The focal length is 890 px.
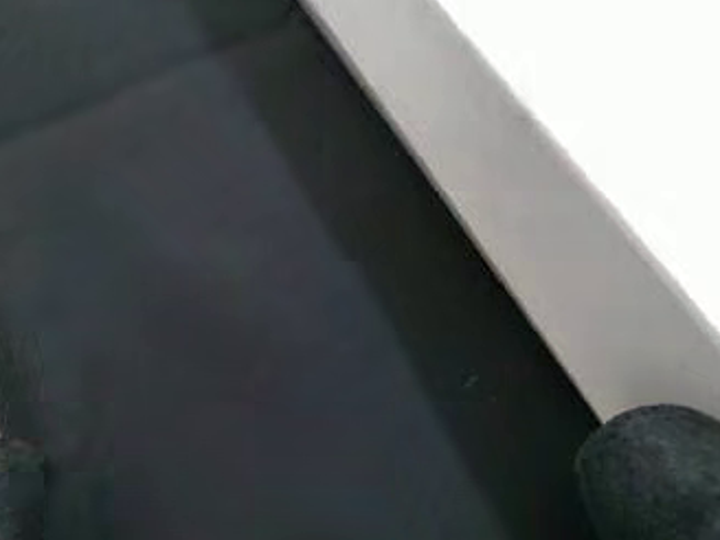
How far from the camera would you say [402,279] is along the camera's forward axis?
0.469 ft

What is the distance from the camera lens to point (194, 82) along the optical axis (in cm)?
17.6

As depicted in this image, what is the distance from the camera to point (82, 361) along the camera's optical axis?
5.53 inches

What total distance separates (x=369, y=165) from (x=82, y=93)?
0.209 feet

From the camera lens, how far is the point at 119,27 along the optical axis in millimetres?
189

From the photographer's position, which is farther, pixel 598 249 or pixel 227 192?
pixel 227 192

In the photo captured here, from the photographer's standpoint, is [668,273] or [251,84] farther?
[251,84]

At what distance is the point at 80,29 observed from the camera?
0.190 meters

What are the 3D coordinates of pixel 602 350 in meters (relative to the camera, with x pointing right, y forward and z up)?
(0.027, 0.102, -0.009)

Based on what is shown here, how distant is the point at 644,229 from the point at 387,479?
0.050 m

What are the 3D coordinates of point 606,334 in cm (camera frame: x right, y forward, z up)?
(2.7, 10.1, -0.7)

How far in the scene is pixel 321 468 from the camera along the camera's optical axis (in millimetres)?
125

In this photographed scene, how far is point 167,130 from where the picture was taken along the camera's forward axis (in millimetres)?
170

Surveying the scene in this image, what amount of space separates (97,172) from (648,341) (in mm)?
108

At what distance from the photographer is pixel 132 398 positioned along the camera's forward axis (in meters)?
0.135

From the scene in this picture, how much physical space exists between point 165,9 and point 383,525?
0.403ft

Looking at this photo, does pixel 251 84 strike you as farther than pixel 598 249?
Yes

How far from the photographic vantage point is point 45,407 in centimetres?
13.6

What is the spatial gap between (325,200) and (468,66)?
0.168 feet

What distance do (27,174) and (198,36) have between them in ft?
0.149

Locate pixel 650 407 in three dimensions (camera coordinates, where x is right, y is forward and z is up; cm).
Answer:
(2.9, 9.2, -1.4)
